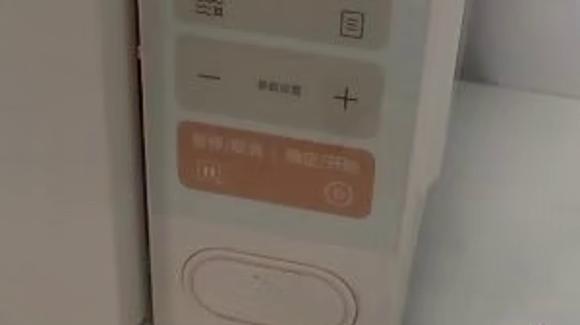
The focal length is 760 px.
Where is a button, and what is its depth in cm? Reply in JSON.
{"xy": [248, 289], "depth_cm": 23.6}
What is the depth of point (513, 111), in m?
0.47
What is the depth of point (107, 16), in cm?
20.8
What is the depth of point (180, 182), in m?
0.22
